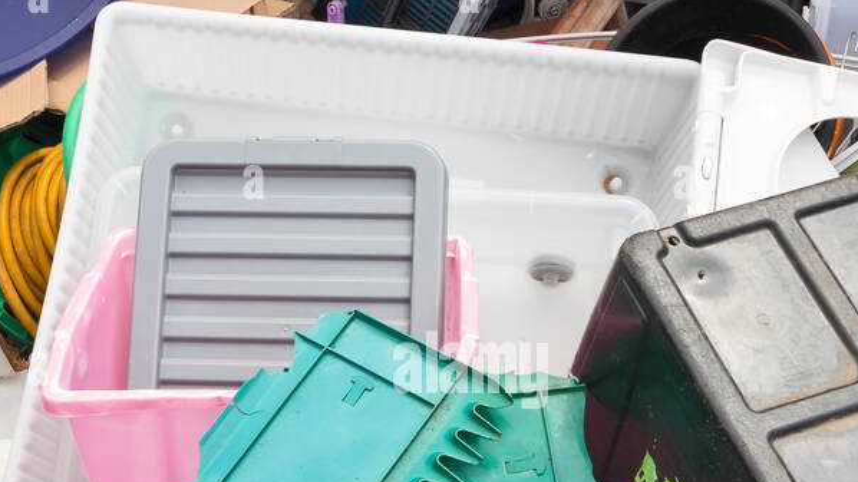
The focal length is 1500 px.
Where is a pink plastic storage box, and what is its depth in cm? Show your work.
Pixel: (167, 418)
Edges: (71, 428), (472, 283)
Apparent size = √((472 - 71)² + (428 - 283)²) = 426 px
True size ≈ 35.2 cm
Depth = focal length · true size / apparent size = 1500 · 35.2 / 426 = 123.9 cm
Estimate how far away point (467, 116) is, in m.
1.523
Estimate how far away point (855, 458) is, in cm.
102.7
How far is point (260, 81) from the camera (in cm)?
150.2
